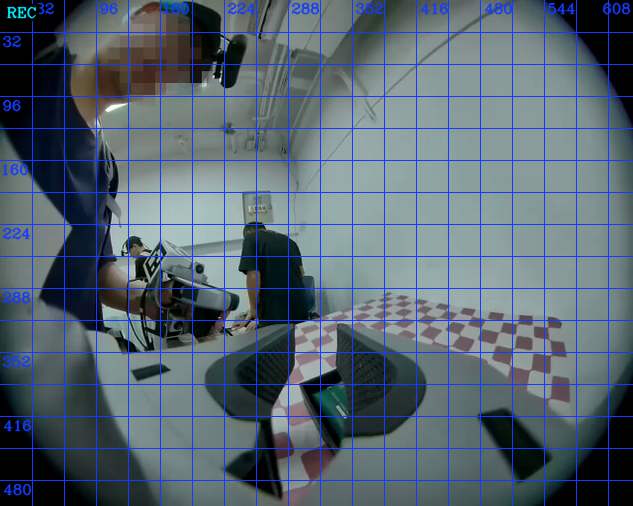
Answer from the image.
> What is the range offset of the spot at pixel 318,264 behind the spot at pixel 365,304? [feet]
3.9 ft.
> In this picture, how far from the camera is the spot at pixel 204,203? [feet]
6.2 ft.
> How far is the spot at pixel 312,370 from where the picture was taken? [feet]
1.3 ft.
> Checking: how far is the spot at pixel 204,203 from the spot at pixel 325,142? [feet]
6.2 ft.
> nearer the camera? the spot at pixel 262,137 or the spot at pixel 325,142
The spot at pixel 325,142.
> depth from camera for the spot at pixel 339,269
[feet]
5.3 ft.
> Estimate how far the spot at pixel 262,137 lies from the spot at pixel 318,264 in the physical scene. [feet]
7.0 ft.
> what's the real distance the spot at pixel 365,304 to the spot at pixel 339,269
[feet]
2.4 ft.
